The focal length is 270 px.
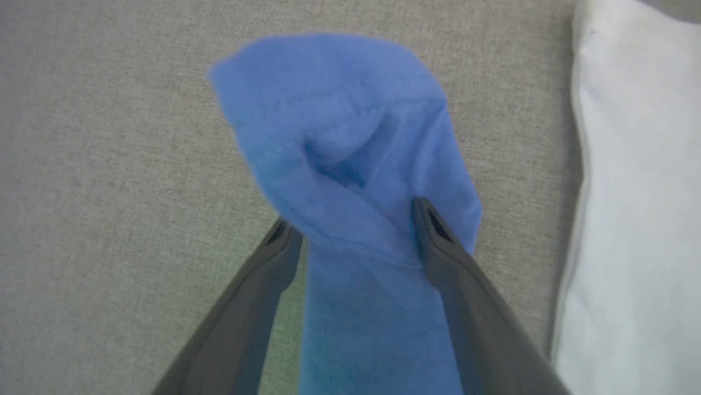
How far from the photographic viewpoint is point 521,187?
102mm

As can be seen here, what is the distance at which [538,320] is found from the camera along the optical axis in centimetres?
9.5

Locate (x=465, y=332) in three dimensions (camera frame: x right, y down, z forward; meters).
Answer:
(0.028, 0.035, 0.063)

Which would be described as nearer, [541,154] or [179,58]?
[541,154]

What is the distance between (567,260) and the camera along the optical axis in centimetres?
9.6

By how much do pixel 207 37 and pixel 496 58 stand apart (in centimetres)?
14.3

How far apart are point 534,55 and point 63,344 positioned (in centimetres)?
27.5

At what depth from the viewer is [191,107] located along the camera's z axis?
0.135 m

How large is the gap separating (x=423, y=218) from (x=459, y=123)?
4.5 centimetres

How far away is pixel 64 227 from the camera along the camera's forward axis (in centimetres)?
14.4

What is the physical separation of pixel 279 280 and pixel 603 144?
0.126 m

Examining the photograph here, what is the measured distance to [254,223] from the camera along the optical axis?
11.9cm

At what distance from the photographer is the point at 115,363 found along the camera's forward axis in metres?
0.127

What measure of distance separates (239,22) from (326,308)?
0.480 feet

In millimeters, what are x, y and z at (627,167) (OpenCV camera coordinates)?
(103, -7, 94)

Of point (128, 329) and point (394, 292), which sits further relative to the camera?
point (128, 329)

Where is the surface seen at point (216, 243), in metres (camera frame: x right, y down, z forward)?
(-0.061, 0.026, 0.122)

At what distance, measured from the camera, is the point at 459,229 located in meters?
0.101

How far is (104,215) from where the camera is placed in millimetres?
138

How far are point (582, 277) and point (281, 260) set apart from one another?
10.6 cm

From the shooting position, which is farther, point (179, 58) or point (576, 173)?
point (179, 58)
